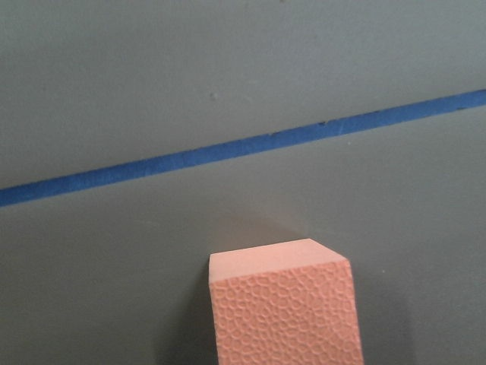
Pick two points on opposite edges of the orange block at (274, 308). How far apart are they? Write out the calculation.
Real size: about 5.8 cm
Edge pixels: (214, 316), (354, 299)
Size in the image = sqrt((354 - 214)^2 + (316 - 299)^2) = 141 px
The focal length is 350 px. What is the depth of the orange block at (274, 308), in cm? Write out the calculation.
Distance = focal length * real size / size in the image = 350 * 5.8 / 141 = 14.4 cm
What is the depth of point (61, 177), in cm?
19.8
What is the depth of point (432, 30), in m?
0.216
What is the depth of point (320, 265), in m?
0.147
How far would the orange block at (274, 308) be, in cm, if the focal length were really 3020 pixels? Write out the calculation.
Distance = focal length * real size / size in the image = 3020 * 5.8 / 141 = 124.2 cm
